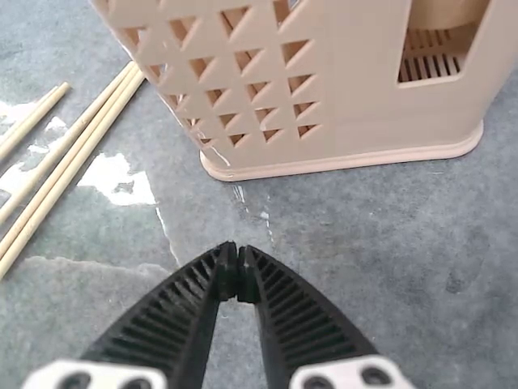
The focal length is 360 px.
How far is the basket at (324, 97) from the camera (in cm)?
13.7
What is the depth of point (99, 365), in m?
0.07
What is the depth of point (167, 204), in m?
0.20
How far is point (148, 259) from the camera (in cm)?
18.9
